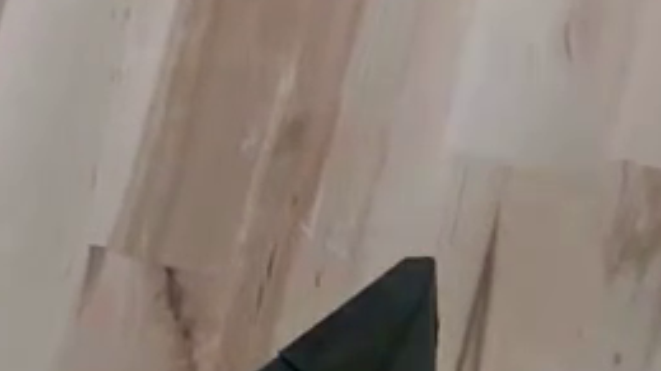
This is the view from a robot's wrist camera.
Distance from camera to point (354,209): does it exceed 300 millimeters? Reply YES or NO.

NO

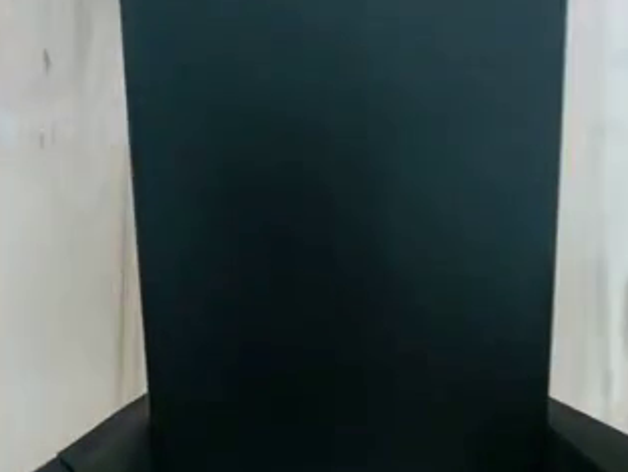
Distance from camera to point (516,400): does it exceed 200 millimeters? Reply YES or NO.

NO

